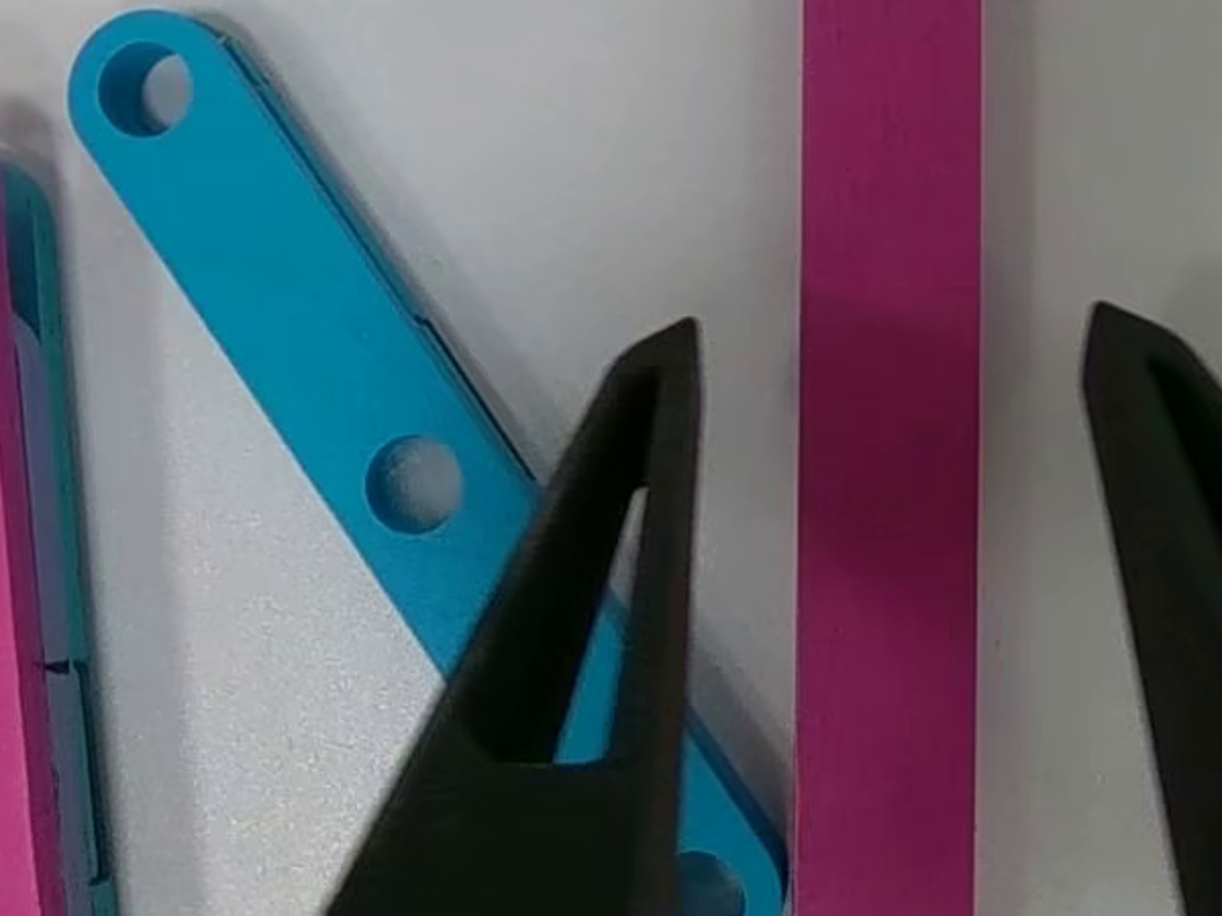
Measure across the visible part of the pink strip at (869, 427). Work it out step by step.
Actual size ~ 1.7 cm
Edges: (801, 427), (978, 429)
Size in pixels = sqrt((978 - 801)**2 + (429 - 427)**2) = 177 px
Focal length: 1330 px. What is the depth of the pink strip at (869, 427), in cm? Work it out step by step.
Distance = focal length * actual size / size in pixels = 1330 * 1.7 / 177 = 12.8 cm
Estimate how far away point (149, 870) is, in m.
0.142
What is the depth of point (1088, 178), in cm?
13.7
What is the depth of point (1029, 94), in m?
0.138
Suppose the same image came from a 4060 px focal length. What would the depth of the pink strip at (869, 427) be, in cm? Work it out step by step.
Distance = focal length * actual size / size in pixels = 4060 * 1.7 / 177 = 39.0 cm
